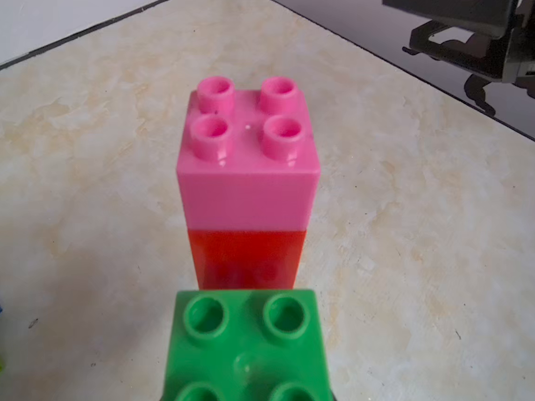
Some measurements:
A list sorted from nearest to farthest from the camera puts the green brick seen at 247,383 before the red brick seen at 247,258. Is that order wrong or correct?
Options: correct | wrong
correct
If this photo were converted to a disparity image with closer points shown lighter, which would be lighter, the green brick seen at 247,383 or the red brick seen at 247,258?
Options: the green brick | the red brick
the green brick
